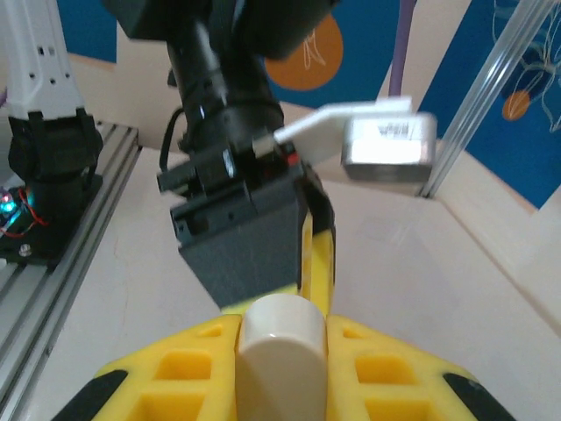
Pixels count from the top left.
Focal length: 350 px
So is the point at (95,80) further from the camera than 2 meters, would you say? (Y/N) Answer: N
